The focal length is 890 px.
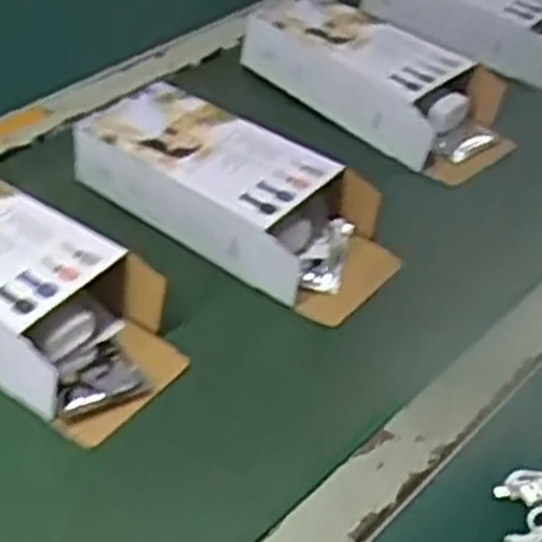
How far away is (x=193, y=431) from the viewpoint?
1.863 ft

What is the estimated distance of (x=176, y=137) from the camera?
2.243ft

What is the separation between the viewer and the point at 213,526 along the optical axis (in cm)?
55.5

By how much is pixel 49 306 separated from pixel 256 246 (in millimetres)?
155

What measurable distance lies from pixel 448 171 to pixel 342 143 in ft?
0.33

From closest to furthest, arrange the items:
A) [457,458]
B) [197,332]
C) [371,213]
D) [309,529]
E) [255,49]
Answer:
[309,529] < [457,458] < [197,332] < [371,213] < [255,49]

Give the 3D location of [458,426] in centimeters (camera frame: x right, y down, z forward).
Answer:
(11.6, 9.6, 55.3)

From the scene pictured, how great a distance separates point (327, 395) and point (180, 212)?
6.69 inches

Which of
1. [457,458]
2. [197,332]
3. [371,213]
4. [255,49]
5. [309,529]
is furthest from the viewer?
[255,49]

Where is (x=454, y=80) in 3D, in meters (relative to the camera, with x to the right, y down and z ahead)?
(0.153, -0.159, 0.770)

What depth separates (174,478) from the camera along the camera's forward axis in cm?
55.1

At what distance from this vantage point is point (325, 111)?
32.35 inches

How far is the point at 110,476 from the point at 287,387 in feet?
0.45

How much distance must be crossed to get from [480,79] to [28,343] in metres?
0.48

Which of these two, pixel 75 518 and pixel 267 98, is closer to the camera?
pixel 75 518

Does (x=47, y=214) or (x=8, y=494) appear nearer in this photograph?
(x=8, y=494)

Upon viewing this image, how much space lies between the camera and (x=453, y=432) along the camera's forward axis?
1.801 ft

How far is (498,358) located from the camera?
0.60 m

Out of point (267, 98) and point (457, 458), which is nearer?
point (457, 458)

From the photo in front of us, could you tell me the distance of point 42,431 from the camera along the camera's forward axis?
532 millimetres

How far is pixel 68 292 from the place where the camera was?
551 millimetres

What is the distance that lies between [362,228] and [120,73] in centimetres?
31.0

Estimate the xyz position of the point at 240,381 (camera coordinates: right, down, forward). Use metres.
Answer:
(-0.020, 0.073, 0.588)
